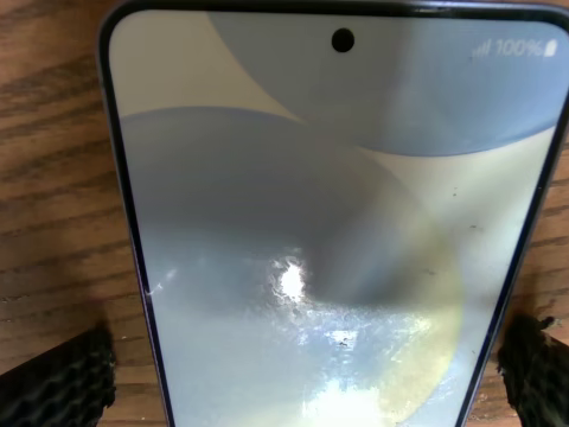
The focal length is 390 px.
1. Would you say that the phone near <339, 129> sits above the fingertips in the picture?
yes
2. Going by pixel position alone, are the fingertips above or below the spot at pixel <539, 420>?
above
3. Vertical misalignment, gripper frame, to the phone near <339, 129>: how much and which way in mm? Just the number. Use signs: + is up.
+57
